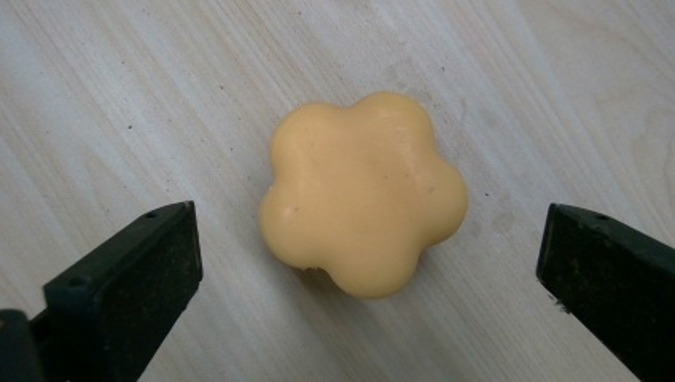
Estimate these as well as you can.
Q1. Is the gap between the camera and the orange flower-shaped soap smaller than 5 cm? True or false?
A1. False.

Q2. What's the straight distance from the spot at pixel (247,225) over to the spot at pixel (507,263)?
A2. About 10.2 cm.

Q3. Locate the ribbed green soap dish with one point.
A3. Not in the image.

